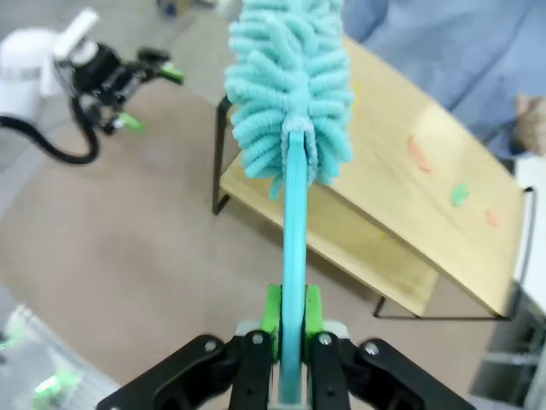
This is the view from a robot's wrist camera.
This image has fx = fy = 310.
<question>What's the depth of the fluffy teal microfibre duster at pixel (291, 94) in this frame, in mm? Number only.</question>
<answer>124</answer>
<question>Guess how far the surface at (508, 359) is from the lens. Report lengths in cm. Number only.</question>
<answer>124.7</answer>
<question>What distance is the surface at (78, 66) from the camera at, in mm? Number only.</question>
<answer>322</answer>
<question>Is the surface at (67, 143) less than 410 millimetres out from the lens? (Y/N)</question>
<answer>N</answer>
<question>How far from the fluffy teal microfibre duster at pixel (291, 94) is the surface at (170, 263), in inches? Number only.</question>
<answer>19.8</answer>
